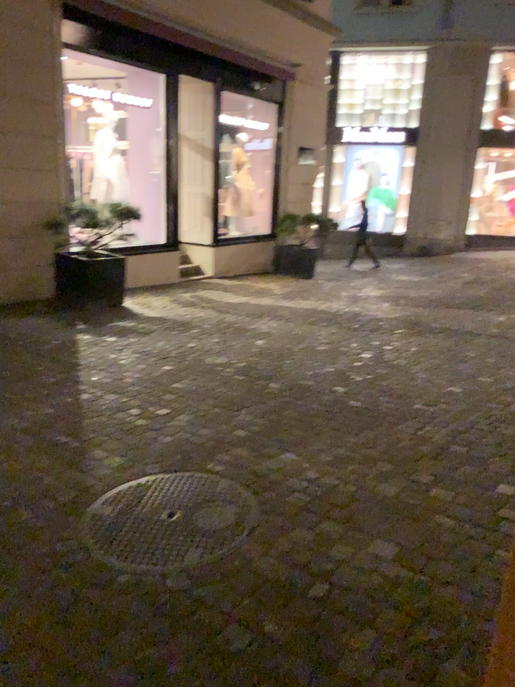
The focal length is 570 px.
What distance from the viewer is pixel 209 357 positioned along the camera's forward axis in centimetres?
439

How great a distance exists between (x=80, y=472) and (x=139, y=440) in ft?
1.33

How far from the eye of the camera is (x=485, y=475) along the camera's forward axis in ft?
8.62

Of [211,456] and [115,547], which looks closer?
[115,547]

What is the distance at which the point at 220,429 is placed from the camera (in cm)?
308

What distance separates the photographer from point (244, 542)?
2.06 m

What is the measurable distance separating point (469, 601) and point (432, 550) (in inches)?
10.3

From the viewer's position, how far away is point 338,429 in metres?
3.11

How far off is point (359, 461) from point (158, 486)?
3.15 feet

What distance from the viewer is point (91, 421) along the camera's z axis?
315 cm

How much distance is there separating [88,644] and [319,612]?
2.23 feet

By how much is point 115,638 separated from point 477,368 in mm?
3416

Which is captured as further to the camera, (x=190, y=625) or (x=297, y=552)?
(x=297, y=552)

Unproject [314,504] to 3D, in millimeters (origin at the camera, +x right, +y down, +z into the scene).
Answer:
(235, 689, 2312)

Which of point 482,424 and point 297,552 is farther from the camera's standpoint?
point 482,424

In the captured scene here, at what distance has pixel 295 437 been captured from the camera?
299 cm

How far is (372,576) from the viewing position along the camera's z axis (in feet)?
6.14

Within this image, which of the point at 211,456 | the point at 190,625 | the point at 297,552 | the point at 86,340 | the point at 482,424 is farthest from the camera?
the point at 86,340

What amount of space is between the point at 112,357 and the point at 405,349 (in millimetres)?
2366

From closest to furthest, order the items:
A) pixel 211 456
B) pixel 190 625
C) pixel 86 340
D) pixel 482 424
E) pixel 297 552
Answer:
pixel 190 625, pixel 297 552, pixel 211 456, pixel 482 424, pixel 86 340

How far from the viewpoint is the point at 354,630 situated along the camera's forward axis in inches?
64.9

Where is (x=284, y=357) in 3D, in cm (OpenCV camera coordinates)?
(22, 16, 442)

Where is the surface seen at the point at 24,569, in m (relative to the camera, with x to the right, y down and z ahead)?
(-0.79, 0.79, 1.93)
